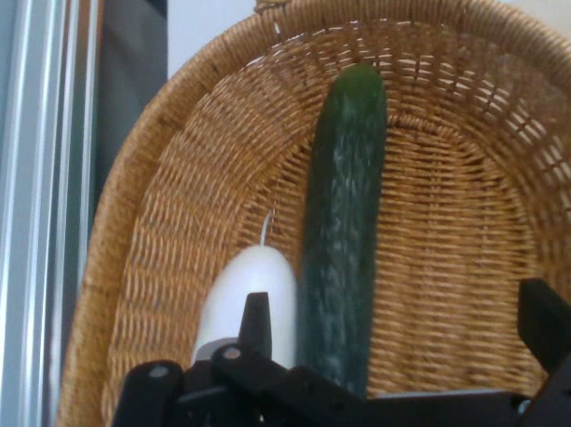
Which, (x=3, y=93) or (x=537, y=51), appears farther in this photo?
(x=3, y=93)

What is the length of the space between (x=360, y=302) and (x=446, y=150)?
3.89 inches

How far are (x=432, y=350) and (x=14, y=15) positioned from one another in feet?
1.530

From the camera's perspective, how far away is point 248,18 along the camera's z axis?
0.280 meters

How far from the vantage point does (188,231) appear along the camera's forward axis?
31.8 cm

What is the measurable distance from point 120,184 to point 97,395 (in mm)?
105

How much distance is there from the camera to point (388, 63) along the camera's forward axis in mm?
293

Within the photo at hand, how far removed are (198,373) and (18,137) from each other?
0.445 meters

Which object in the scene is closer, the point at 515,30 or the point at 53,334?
the point at 515,30

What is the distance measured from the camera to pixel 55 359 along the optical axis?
0.432 meters

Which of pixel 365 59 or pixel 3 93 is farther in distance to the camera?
pixel 3 93

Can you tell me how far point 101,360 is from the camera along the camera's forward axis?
0.920 feet

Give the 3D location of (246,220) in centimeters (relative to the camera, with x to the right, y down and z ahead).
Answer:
(-2.3, 0.4, 32.9)

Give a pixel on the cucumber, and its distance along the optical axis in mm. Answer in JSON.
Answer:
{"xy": [343, 258], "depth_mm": 259}

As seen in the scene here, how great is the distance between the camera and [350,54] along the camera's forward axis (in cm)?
29.4

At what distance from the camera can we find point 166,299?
30.6 centimetres

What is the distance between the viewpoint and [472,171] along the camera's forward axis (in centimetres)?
29.3

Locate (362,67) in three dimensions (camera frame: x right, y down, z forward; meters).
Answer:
(0.040, -0.076, 0.291)
